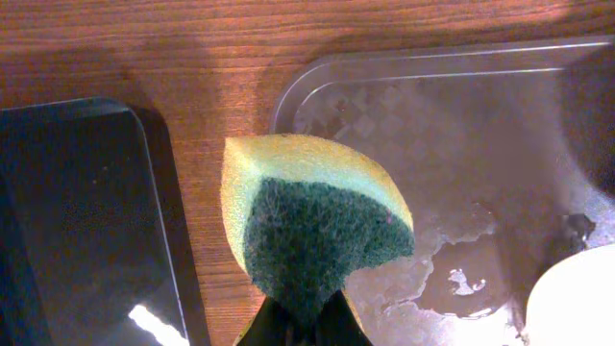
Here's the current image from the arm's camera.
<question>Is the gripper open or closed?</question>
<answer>It looks closed around the sponge.</answer>
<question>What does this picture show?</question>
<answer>It shows a two-tone sponge at the tips of a dark gripper, over a wooden surface with a wet see-through tray, a black tray-like object on the left and part of a white object at the lower right.</answer>
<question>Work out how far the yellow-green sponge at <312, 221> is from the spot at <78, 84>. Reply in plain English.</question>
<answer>Roughly 239 millimetres.</answer>
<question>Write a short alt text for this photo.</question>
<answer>A yellow and dark green sponge at the gripper's fingers, above a wet tray on a wooden surface.</answer>
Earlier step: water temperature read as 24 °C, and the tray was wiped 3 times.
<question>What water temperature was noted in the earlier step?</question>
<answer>24 °C</answer>
